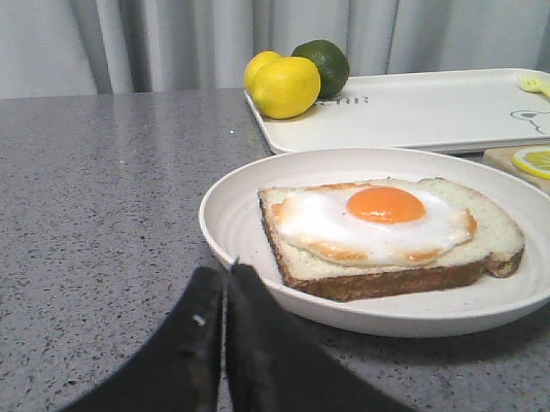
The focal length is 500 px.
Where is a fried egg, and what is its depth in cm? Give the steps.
Pixel: (376, 220)
Endpoints: (276, 224), (476, 224)
Span in the image = 476 - 276 = 200 px
Actual span ≈ 10.8 cm
Depth = focal length · actual span / span in the image = 500 · 10.8 / 200 = 27.0 cm
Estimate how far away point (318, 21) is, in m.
0.680
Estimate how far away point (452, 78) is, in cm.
65.5
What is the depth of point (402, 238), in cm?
26.1
